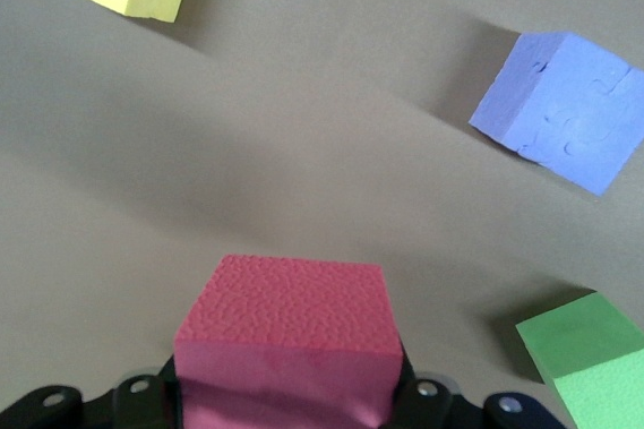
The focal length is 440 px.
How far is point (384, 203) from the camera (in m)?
0.293
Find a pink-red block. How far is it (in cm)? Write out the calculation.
Location: (288, 346)
Edges: (175, 358), (402, 358)
Apparent span = 402 − 175 = 227 px
True span ≈ 6.0 cm
Depth = focal length × true span ÷ apparent span = 440 × 6.0 ÷ 227 = 11.6 cm
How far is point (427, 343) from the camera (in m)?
0.324
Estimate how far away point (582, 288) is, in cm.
30.3
